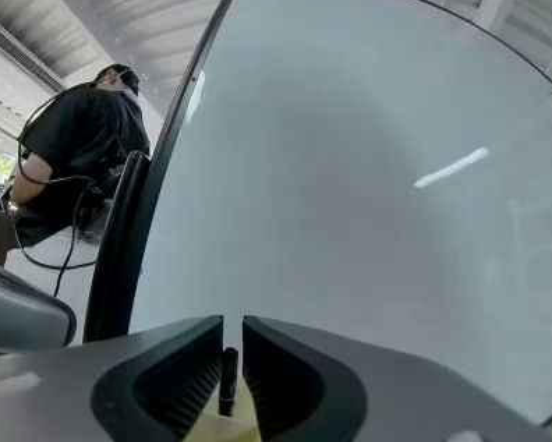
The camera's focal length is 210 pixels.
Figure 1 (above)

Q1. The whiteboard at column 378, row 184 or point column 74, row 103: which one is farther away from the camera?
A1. point column 74, row 103

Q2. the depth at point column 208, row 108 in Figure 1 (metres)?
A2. 0.20 meters

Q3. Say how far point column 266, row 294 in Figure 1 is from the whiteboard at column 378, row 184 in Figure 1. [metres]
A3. 0.14 meters

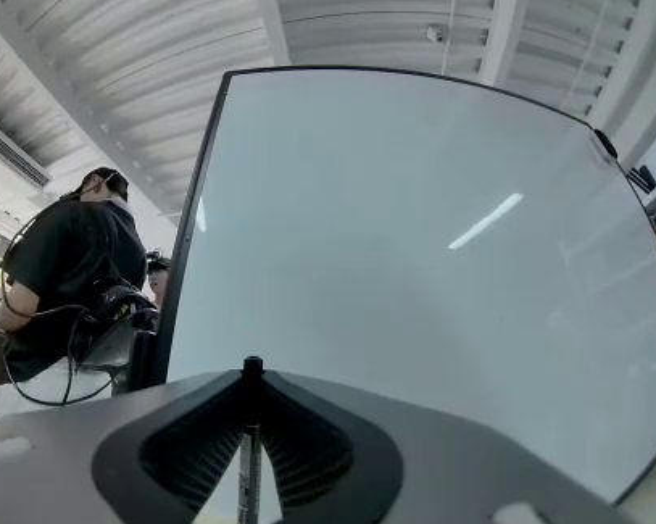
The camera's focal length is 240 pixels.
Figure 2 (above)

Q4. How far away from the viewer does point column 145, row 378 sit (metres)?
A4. 0.18 meters

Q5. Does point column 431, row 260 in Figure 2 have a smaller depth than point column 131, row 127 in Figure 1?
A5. yes

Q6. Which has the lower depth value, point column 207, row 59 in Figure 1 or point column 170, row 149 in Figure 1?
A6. point column 170, row 149 in Figure 1

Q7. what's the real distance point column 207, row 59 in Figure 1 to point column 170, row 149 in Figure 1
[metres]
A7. 0.15 meters

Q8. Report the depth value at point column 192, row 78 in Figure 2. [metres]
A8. 1.28 meters

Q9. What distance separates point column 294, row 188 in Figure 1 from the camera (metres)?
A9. 0.18 meters

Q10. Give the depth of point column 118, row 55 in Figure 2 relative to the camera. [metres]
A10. 0.93 meters

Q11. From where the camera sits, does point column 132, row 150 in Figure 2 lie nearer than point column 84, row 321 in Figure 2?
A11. no

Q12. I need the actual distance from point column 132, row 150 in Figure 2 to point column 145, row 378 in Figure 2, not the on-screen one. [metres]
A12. 2.49 meters

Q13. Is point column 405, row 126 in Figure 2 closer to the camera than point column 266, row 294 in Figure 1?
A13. no

